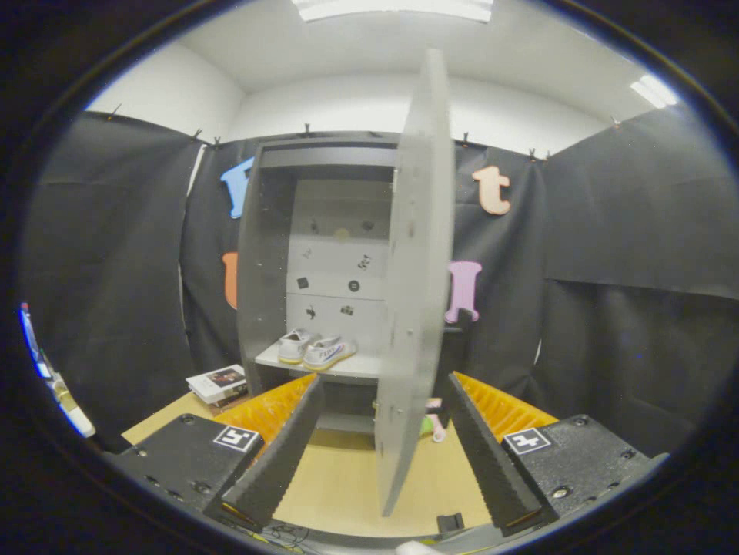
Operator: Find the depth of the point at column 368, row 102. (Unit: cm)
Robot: around 105.6 cm
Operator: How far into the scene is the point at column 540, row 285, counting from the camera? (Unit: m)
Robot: around 0.953 m
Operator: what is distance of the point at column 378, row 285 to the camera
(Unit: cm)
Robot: around 83.3 cm
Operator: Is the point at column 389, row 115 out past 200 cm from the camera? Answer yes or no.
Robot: no
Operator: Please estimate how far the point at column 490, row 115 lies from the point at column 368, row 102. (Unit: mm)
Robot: around 678 mm
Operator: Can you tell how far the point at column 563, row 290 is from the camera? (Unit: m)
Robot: around 0.845 m
